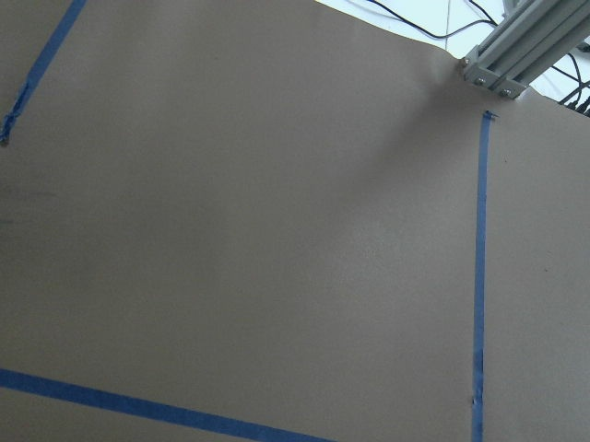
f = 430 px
1. Would you say the point at 463,335 lies more than 200 millimetres from where the camera is?
Yes.
2. How far away from the viewer does the point at 324,36 sit in mm? Number only.
426
3. The point at 202,58 vs the point at 422,396: how much deeper into the scene is the first in mm? Number only.
51
4. Which of the point at 455,347 and the point at 360,129 is the camera farther from?
point at 360,129
5. How far is the point at 511,184 from where the picture was taken in mm? Number only.
429
6. Report the point-to-point distance between the point at 360,129 and the point at 455,347. Use mm. Number only.
207
